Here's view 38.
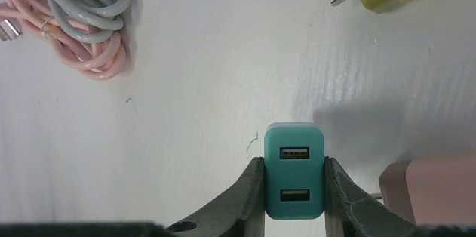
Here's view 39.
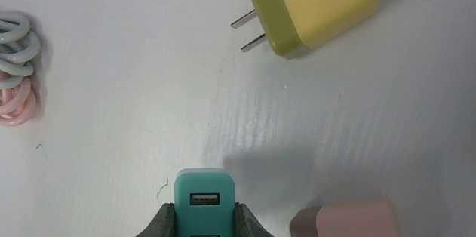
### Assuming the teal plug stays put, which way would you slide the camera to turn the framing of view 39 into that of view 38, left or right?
left

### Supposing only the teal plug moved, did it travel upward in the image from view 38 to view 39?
no

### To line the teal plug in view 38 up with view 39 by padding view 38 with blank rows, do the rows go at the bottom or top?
top

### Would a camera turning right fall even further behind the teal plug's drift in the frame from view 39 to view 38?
no

